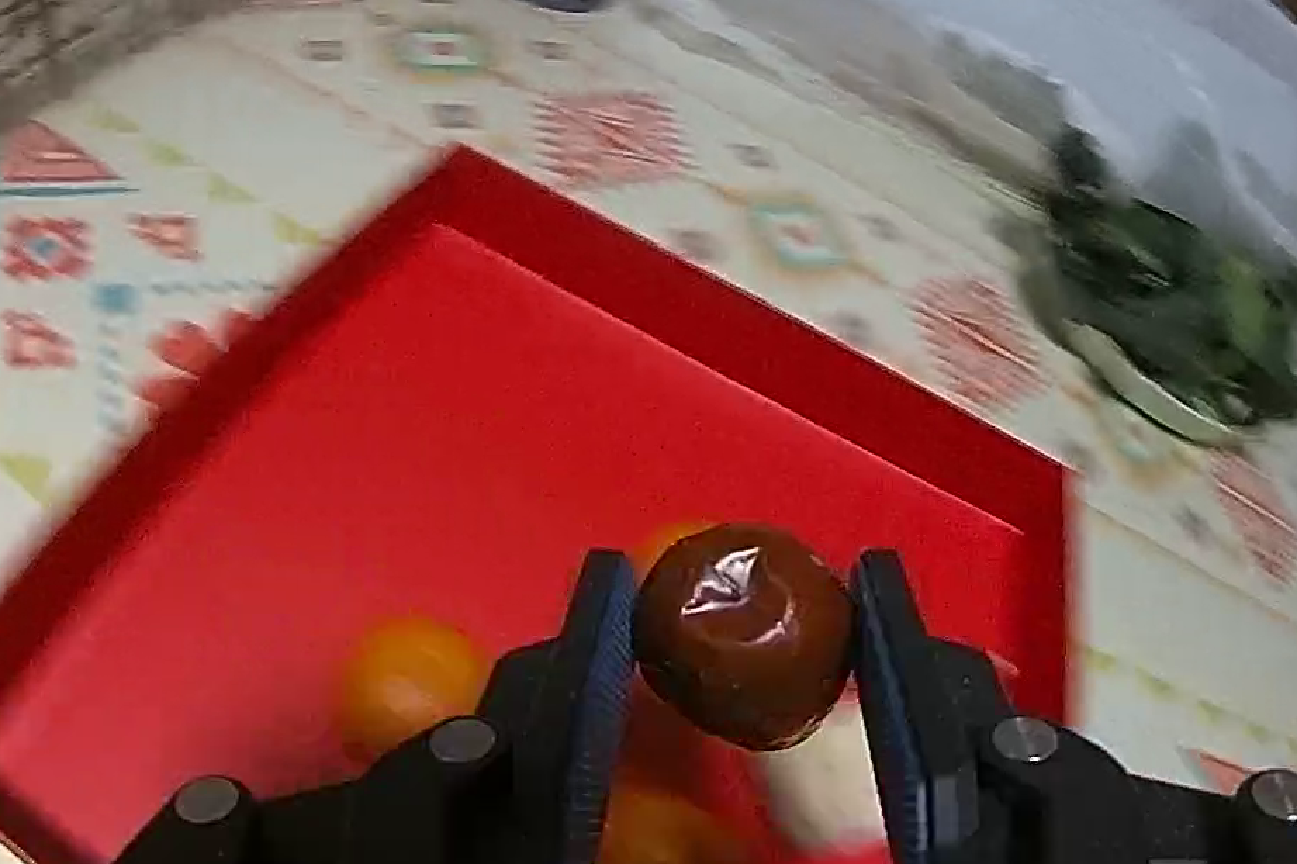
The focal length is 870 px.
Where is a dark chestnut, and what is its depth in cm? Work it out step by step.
Position in the image: (743, 619)
Opposite edges: (656, 561), (835, 700)
Span in pixels = sqrt((835 - 656)^2 + (700 - 561)^2) = 227 px
Physical span: about 3.0 cm
Depth = focal length * physical span / span in pixels = 870 * 3.0 / 227 = 11.5 cm
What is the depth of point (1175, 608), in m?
0.31
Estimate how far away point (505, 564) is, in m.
0.21
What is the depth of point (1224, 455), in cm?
41.0
